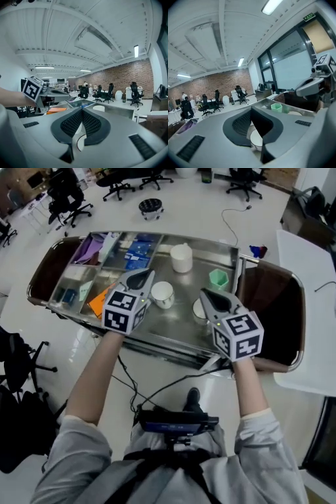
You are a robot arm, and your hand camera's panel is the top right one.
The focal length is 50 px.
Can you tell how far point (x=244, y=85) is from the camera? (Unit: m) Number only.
4.09

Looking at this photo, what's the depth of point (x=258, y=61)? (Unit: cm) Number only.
309

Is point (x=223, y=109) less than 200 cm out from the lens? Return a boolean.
False

